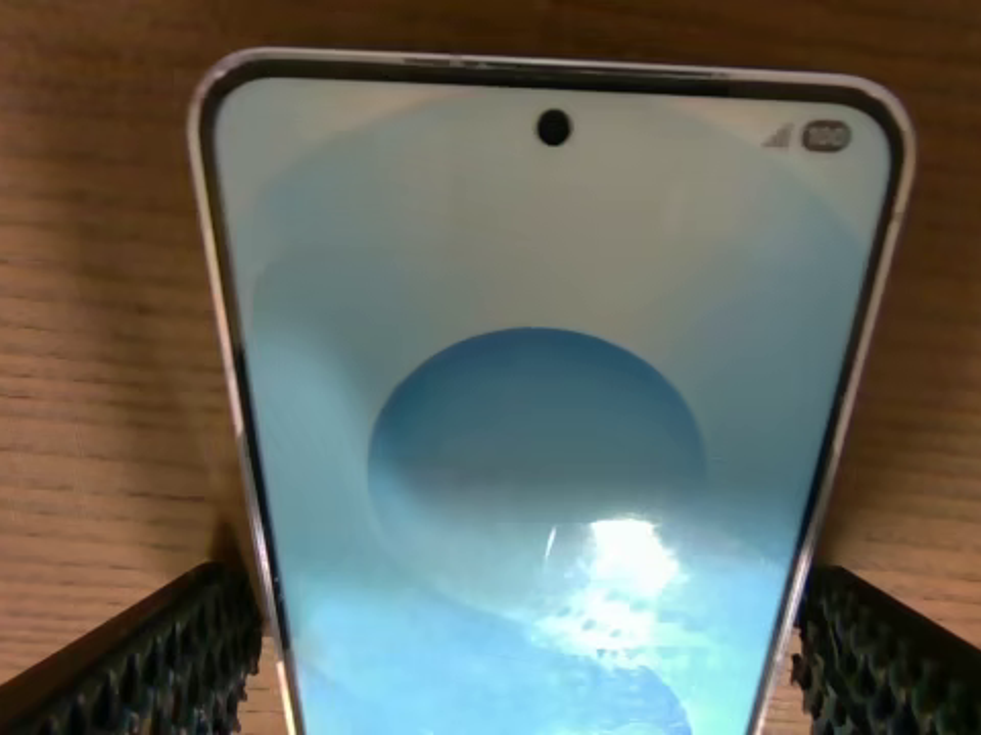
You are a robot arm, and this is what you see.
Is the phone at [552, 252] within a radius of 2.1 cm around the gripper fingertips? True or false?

false

